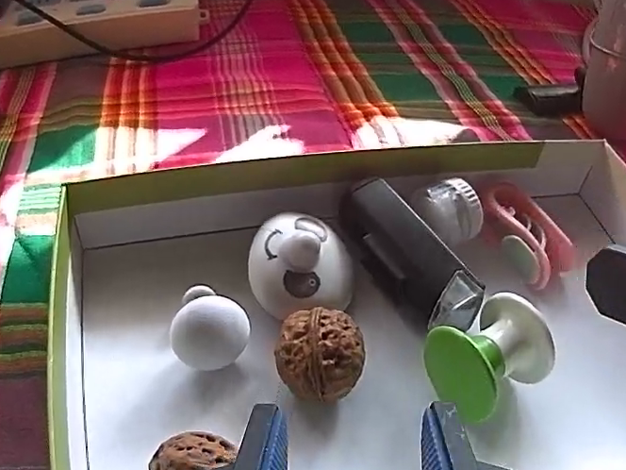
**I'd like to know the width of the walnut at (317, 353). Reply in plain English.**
Best guess: 2.8 centimeters.

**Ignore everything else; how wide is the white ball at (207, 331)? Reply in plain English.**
Something like 2.5 centimeters.

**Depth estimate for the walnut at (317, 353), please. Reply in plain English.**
Somewhere near 17.3 centimeters.

